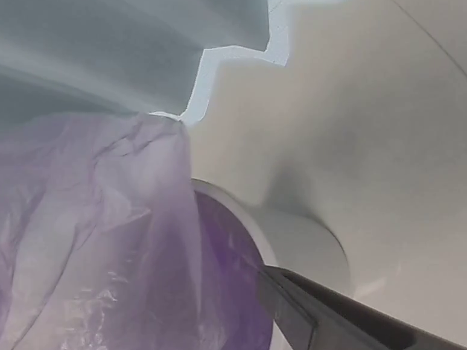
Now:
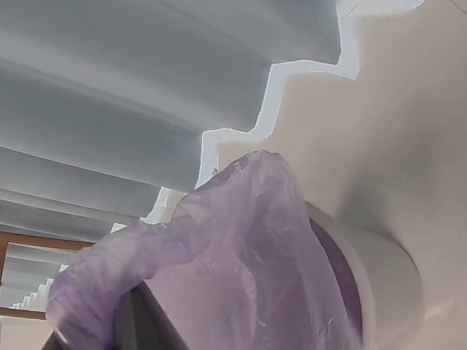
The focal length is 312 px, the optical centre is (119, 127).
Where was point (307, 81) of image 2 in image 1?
[238, 66]
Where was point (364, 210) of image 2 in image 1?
[291, 193]
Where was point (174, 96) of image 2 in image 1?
[104, 81]
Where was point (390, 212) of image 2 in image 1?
[316, 194]
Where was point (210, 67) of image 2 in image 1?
[141, 52]
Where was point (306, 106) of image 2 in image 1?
[236, 91]
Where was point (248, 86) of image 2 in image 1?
[181, 71]
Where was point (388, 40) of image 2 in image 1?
[318, 28]
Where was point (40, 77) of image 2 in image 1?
out of view
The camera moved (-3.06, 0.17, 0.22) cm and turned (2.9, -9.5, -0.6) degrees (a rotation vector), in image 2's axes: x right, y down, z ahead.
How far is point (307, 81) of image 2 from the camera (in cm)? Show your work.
Match in image 1: (238, 66)
Lens distortion: too large to triangulate
Estimated depth ≈ 50.7 cm
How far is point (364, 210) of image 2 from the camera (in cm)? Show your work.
Match in image 1: (291, 193)
Lens distortion: too large to triangulate
Estimated depth ≈ 36.2 cm
